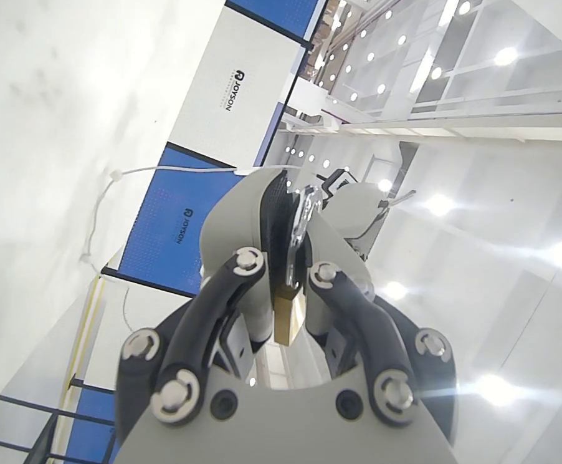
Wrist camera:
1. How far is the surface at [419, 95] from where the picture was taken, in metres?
8.069 metres
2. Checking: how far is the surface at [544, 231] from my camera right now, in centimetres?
564.8 centimetres
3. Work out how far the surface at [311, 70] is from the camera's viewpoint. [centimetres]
963.4 centimetres
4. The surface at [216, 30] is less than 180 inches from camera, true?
Yep
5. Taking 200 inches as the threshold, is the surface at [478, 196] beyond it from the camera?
Yep
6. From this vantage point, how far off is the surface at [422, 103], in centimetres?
795.7 centimetres
